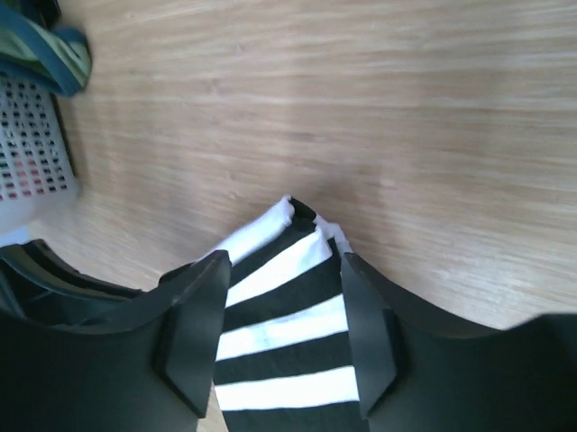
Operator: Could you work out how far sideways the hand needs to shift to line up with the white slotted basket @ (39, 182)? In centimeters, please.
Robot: Left 27.2 cm
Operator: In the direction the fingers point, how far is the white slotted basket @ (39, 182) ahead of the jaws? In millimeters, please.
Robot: Around 190 mm
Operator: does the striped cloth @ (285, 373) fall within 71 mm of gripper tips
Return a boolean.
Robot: False
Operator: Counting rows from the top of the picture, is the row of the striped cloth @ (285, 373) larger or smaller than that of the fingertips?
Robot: Larger
